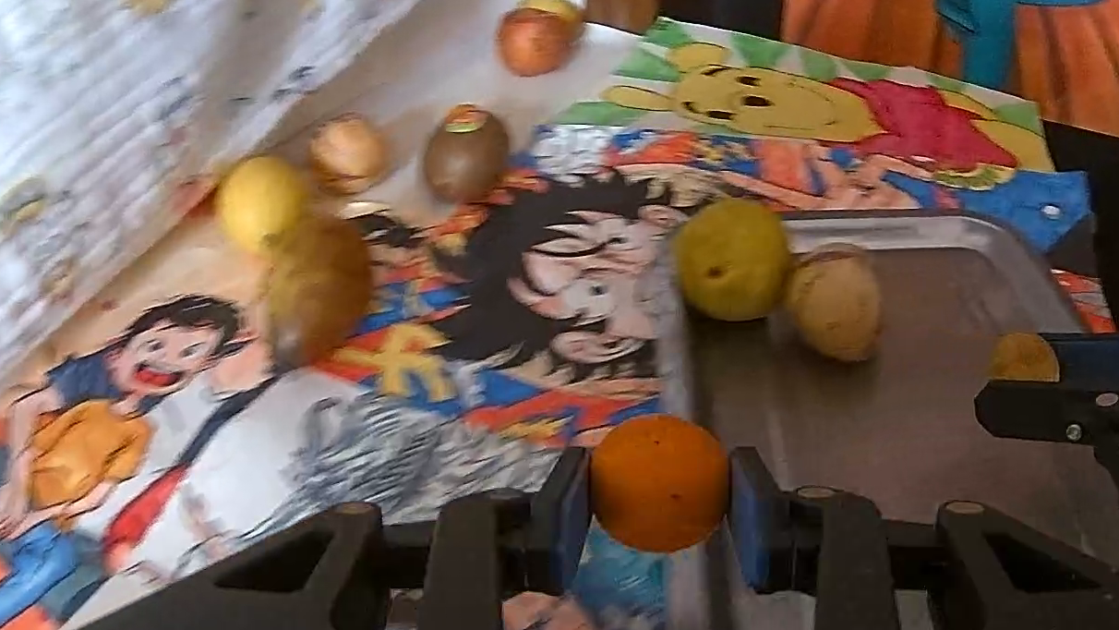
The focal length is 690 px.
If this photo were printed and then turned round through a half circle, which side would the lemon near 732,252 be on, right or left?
Left
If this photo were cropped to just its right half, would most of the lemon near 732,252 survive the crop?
Yes
